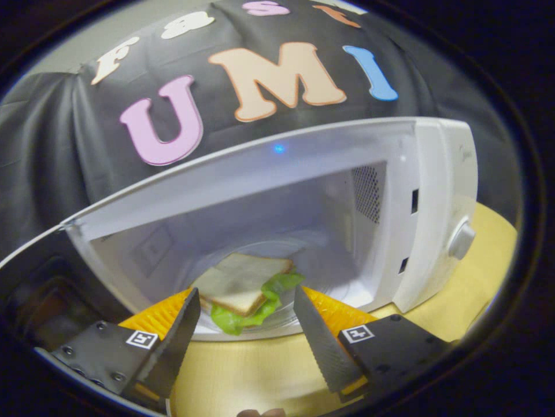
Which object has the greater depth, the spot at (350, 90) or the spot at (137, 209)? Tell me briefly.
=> The spot at (350, 90), by depth.
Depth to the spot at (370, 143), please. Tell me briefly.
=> Somewhere near 117 millimeters.
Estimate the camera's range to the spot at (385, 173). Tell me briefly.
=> The camera is 138 millimeters from the spot at (385, 173).
